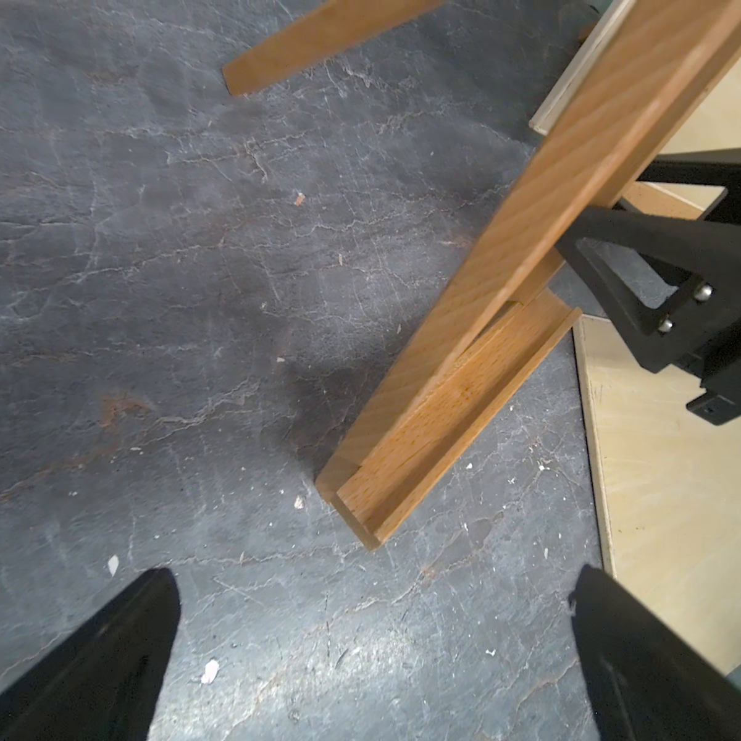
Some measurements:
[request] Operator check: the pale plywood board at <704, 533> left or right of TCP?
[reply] Looks like right.
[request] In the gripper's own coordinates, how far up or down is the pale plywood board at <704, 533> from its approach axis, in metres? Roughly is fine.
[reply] You'd move 0.22 metres down.
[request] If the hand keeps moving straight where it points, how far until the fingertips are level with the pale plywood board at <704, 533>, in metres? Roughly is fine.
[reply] 0.21 metres in the pointing direction.
